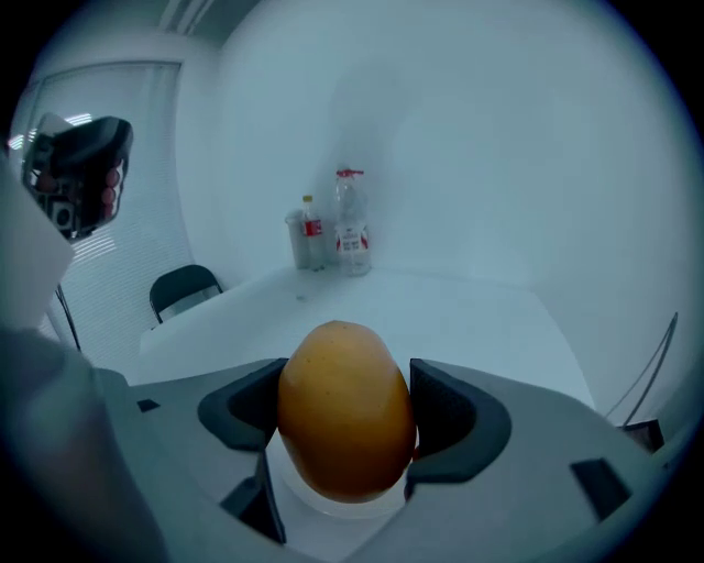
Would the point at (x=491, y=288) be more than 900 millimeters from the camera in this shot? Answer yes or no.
no
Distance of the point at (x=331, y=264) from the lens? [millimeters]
610 millimeters
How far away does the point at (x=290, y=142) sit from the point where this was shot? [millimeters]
483 millimeters
